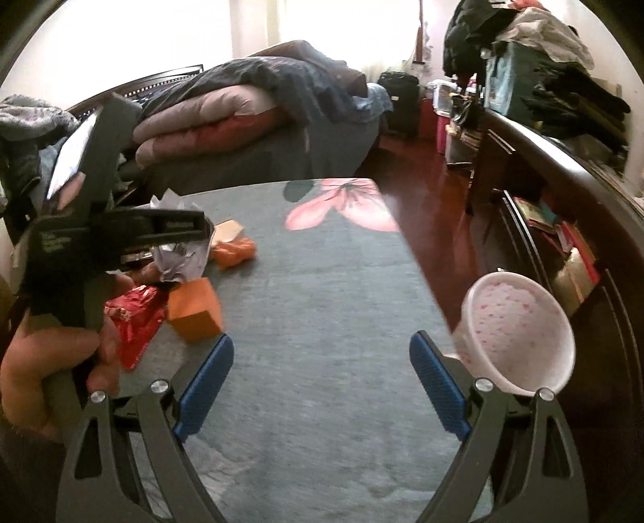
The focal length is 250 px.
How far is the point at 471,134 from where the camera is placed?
1261 mm

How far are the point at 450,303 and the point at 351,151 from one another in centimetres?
81.1

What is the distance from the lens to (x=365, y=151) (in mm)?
1371

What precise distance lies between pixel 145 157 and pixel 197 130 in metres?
0.265

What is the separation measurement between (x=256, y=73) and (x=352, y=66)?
258.0 centimetres

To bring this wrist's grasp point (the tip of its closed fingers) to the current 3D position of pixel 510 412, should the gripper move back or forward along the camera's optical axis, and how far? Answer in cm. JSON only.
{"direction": "back", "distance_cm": 7.7}

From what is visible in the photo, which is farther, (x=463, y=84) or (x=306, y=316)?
(x=463, y=84)

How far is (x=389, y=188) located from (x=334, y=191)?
1.250m

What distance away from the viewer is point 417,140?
2281mm

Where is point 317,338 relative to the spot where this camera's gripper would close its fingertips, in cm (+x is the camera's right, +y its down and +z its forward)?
(-0.6, 1.7, 5.2)

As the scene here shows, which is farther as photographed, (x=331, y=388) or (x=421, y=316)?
(x=421, y=316)

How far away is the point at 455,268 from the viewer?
96.6 cm

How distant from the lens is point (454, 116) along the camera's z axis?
1310 mm

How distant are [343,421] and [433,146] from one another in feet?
8.831

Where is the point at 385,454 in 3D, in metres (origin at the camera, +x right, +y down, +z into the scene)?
(0.038, 0.115, 0.116)

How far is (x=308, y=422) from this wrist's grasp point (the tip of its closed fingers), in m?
0.063

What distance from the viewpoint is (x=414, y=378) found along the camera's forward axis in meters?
0.152

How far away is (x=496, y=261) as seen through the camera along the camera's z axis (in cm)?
72.4

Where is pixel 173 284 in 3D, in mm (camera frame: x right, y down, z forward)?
(-149, 17, 214)

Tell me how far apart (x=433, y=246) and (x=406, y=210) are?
0.313 metres

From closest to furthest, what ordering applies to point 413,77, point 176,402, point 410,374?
point 176,402
point 410,374
point 413,77

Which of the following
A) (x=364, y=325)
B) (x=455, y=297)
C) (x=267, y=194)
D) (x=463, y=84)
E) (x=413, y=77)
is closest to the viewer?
(x=364, y=325)

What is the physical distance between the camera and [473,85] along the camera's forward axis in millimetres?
1043

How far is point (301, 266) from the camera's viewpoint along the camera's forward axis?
23.7cm

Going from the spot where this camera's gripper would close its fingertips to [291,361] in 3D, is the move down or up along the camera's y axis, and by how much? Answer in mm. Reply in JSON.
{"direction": "down", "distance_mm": 31}

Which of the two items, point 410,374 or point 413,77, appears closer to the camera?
point 410,374

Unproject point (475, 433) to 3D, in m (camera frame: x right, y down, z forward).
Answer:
(0.041, 0.045, 0.046)
